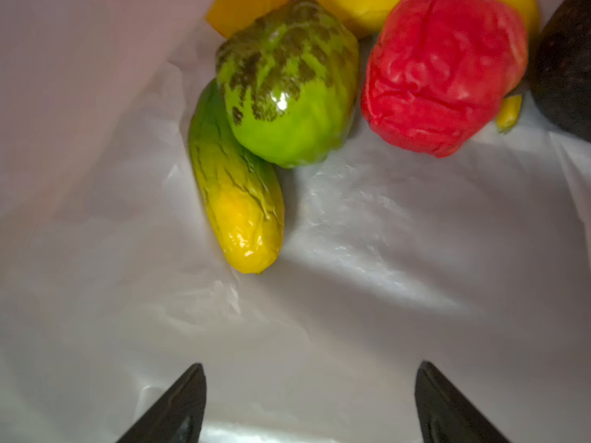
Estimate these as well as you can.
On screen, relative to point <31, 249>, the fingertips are lower.
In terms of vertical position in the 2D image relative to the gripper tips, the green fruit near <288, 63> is further up.
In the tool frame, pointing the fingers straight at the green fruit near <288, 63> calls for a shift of 0.6 centimetres to the left and 9.4 centimetres up.
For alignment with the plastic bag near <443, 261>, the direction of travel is right.
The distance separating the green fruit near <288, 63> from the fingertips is 12.0 centimetres.
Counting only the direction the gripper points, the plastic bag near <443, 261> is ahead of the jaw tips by 7.7 centimetres.
